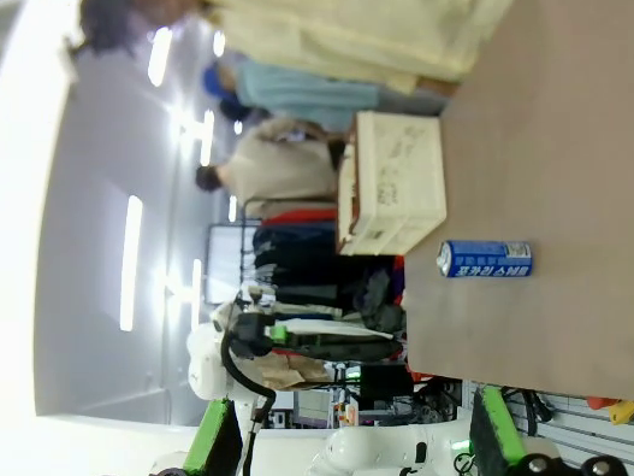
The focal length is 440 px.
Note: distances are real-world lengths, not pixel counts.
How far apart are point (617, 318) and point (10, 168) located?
8.032ft

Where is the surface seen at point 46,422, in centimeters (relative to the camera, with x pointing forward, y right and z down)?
(153.7, -119.5, 77.2)

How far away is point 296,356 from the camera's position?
1.860 meters

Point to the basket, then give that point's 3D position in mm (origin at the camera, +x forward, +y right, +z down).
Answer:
(397, 183), at (914, 170, -116)

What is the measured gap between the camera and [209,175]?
8.202 feet

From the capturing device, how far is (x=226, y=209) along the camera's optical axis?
4.601 meters

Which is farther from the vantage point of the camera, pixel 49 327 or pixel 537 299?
pixel 49 327

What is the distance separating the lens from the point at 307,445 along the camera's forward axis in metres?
1.613

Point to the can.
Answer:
(486, 259)

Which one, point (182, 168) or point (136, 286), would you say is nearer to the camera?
point (136, 286)

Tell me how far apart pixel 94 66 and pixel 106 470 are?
2.323 metres

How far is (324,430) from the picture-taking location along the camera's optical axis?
1.758 meters

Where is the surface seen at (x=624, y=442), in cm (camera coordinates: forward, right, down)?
(44.0, 41.4, 27.2)

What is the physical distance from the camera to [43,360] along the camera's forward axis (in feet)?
5.674

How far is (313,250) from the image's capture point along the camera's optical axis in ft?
6.462

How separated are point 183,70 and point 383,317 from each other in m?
3.327

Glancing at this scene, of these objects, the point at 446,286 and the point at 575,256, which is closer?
the point at 575,256

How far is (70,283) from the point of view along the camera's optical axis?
2.074 meters

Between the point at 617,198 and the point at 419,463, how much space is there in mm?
753
